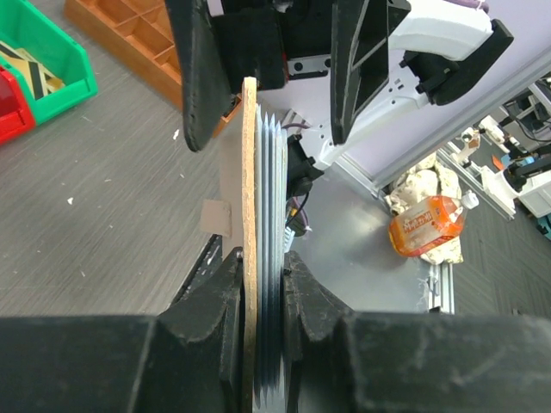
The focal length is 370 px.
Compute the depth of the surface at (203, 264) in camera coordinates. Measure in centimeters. 56.7 cm
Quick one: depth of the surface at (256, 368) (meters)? 0.106 m
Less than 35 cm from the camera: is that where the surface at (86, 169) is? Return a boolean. False
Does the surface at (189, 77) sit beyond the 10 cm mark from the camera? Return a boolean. True
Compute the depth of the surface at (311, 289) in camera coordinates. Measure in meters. 0.098 m
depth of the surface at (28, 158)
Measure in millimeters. 490 mm
